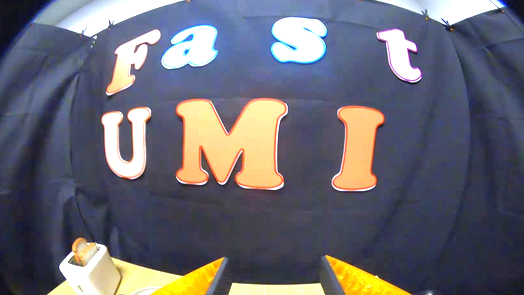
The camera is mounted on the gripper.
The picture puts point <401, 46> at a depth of 23.2 inches.
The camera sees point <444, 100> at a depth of 22.6 inches.
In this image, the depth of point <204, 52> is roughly 25.8 inches.
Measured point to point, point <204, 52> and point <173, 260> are 36.5 inches apart.
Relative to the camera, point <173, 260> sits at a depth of 27.9 inches.
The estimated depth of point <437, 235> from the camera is 23.1 inches.
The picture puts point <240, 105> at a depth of 25.6 inches.
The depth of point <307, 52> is 24.6 inches.
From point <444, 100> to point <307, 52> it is 22.4 inches.
